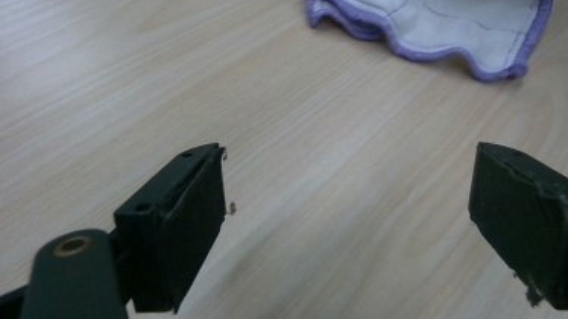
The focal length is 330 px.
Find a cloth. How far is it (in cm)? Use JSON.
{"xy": [439, 6], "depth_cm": 20.8}
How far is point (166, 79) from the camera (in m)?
0.158
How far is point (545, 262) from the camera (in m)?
0.066
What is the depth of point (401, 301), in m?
0.112
